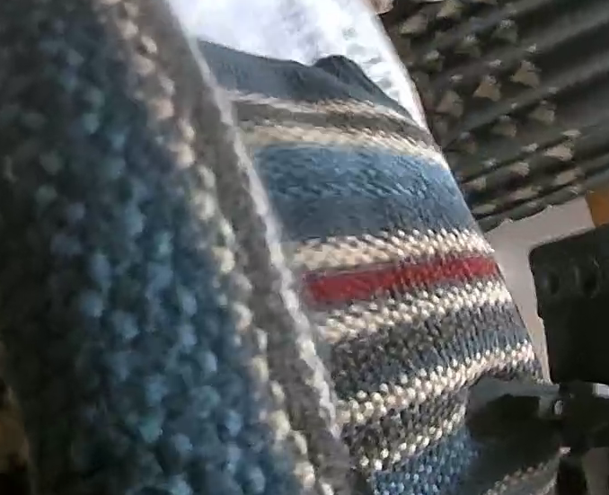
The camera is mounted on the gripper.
In this photo, of the striped knit sweater at column 154, row 340 and pixel column 554, row 105, the more distant one is pixel column 554, row 105.
Of pixel column 465, row 190 and pixel column 471, row 340, the camera is closer to pixel column 471, row 340.
Of pixel column 447, row 127 and pixel column 127, row 354, the camera is closer to pixel column 127, row 354.
The range from the camera to pixel column 514, row 15 is 2.25 m.
The estimated distance from the striped knit sweater at column 154, row 340 to pixel column 465, row 190 is 2.40 m.
The estimated depth of pixel column 463, row 152 from the camera is 2.37 m.
